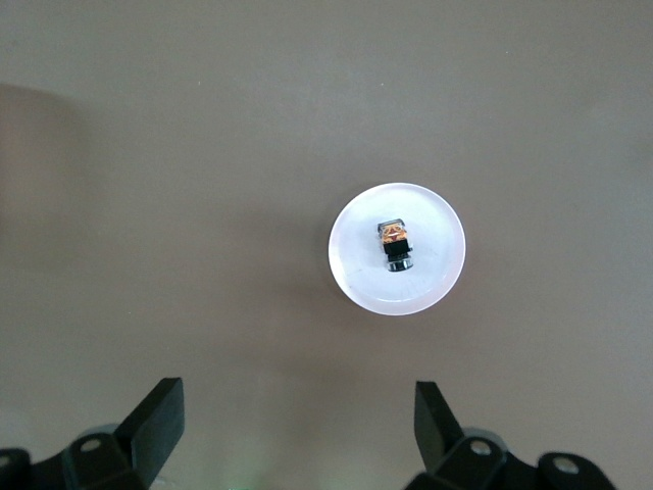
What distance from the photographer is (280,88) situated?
1.691 ft

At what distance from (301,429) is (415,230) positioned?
1.148 feet

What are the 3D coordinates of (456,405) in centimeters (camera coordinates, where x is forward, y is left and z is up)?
(59.1, -19.2, -24.0)

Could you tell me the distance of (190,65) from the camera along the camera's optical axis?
1.684ft

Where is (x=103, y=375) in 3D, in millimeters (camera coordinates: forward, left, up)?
(603, 347, -198)

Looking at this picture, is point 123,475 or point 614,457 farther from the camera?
point 614,457

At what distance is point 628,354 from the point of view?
0.566m

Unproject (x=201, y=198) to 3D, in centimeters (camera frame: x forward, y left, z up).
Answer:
(54.7, 17.7, 6.7)

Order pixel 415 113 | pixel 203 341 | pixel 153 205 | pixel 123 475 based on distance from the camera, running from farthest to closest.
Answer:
pixel 203 341, pixel 153 205, pixel 415 113, pixel 123 475

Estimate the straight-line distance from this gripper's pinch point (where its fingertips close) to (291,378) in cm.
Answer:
45.2

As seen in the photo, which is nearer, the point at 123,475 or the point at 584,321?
the point at 123,475

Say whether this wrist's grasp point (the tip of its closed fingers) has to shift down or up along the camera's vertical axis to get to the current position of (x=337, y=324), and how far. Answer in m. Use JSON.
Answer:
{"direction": "down", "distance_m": 0.053}

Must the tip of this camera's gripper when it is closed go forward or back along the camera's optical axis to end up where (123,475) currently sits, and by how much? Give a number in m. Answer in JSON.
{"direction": "back", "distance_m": 0.072}

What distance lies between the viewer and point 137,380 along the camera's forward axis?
0.602 metres

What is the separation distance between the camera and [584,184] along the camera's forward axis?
52.4 cm

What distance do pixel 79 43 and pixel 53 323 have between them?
15.74 inches

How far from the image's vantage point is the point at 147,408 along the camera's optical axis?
126 mm

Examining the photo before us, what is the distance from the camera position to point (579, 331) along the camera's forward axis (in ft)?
1.847

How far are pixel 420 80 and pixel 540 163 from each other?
194mm

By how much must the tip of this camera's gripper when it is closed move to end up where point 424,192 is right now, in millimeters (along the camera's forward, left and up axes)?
(363, -139, 132)

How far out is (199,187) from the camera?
544mm

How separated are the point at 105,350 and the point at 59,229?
19.2cm

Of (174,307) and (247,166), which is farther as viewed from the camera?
(174,307)

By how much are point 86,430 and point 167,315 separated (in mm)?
246

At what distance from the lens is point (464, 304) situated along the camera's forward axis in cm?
56.3

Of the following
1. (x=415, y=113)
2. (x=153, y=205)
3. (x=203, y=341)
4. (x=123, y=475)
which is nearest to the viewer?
(x=123, y=475)

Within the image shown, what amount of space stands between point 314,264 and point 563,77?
15.97 inches
